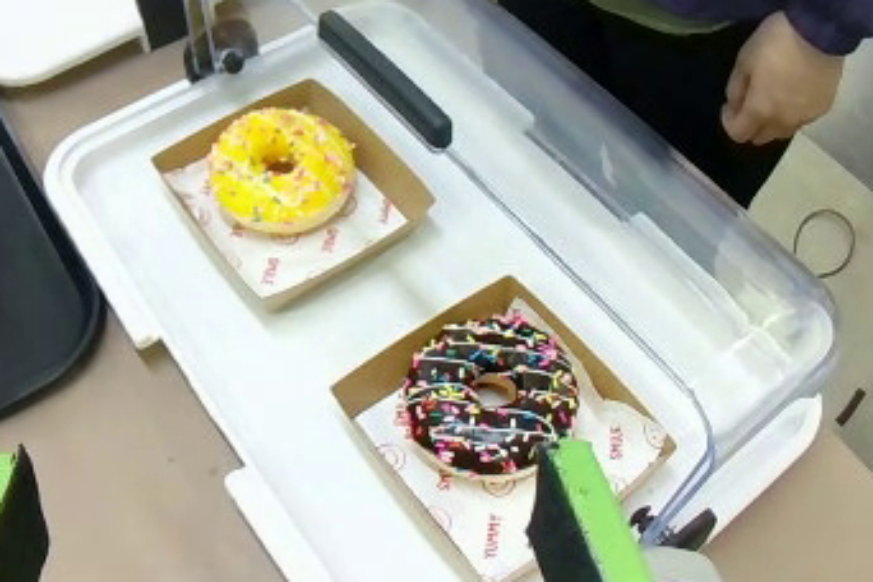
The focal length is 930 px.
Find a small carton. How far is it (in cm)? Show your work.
Position in the image: (279, 269)
Opposite edges: (205, 242), (376, 136)
Apparent span = sqrt((376 - 205)^2 + (242 - 136)^2) = 201 px
True span ≈ 13.1 cm
Distance from the camera = focal length * true span / apparent span = 930 * 13.1 / 201 = 60.6 cm
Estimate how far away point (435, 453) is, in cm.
45.8
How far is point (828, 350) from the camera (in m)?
0.358
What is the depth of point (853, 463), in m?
0.463
